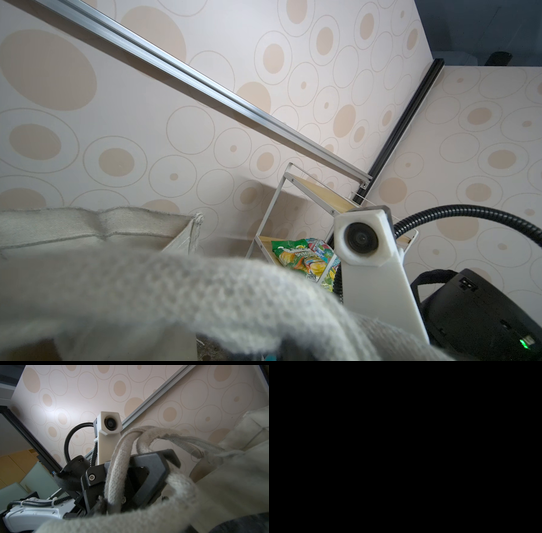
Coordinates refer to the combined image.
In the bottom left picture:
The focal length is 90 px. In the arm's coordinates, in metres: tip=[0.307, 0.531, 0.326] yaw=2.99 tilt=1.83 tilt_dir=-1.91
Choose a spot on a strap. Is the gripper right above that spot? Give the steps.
Strap: pixel (116, 469)
Going straight down, the gripper lands at: (133, 501)
Gap right in the picture ≈ 0.008 m, after correcting for the viewing angle (in raw pixels, the point is left of the landing spot)
Gap up in the picture ≈ -0.007 m, after correcting for the viewing angle (in raw pixels, the point is above the landing spot)
Picture right, in the arm's axes = (cos(yaw), sin(yaw)) = (cos(2.99), sin(2.99)) = (-0.989, 0.151)
Picture up, in the arm's axes = (-sin(yaw), cos(yaw)) = (-0.151, -0.989)
Move = gap right × picture right + gap up × picture up = 0.008 × (-0.989, 0.151) + (-0.007) × (-0.151, -0.989) = (-0.007, 0.008) m
Target = tip + move = (0.307, 0.531) + (-0.007, 0.008) = (0.300, 0.539) m
Distance to move = √((-0.007)² + 0.008²) = 0.011 m
Lined up (within 0.02 m)? 0.011 < 0.02, so yes
